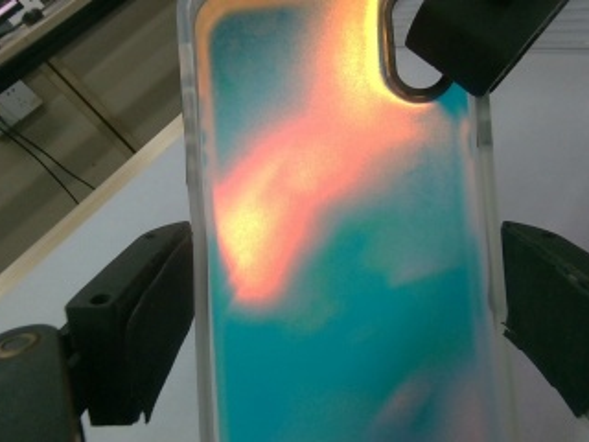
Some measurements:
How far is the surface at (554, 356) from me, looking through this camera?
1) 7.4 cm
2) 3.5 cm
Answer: 1
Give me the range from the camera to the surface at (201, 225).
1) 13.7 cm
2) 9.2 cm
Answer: 2
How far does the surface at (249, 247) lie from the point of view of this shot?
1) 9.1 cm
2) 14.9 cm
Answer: 1
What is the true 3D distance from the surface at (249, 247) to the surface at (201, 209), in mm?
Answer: 14 mm
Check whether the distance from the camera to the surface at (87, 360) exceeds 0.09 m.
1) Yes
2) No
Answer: 2
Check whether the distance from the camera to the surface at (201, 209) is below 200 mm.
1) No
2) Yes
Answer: 2
